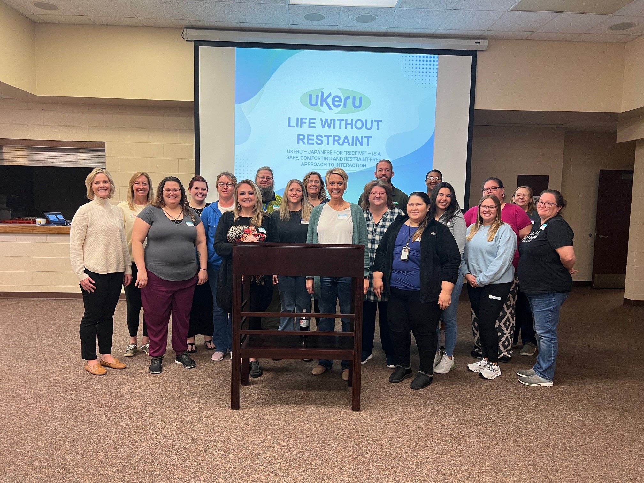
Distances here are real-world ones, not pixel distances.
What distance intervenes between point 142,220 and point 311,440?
1.95 m

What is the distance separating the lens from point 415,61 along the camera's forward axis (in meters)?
5.49

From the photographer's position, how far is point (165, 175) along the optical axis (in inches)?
235

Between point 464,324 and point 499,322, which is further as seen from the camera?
point 464,324

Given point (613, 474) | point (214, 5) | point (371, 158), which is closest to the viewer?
point (613, 474)

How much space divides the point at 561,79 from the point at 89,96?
19.3 feet

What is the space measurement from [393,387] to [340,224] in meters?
1.26

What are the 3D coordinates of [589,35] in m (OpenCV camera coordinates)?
(3.23, -2.48, 5.24)

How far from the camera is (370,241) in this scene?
338 centimetres

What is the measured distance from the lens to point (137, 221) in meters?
3.21

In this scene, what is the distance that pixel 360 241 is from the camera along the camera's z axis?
3.30 m

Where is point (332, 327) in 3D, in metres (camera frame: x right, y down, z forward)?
(0.08, 0.64, 3.25)

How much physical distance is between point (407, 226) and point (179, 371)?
2078 mm

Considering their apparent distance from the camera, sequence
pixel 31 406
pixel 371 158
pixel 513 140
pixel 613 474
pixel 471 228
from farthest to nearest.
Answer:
pixel 513 140 → pixel 371 158 → pixel 471 228 → pixel 31 406 → pixel 613 474

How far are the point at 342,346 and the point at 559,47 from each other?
16.3 feet

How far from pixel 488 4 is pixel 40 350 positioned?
5.47 meters

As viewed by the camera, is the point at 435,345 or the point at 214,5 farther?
the point at 214,5

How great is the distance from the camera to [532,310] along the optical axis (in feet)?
11.0

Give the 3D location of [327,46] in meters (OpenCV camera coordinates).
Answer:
(0.07, -2.42, 5.39)

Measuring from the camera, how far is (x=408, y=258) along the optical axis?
3.06 m

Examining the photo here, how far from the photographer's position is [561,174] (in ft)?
23.5

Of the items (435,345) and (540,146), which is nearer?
(435,345)

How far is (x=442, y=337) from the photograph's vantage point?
167 inches
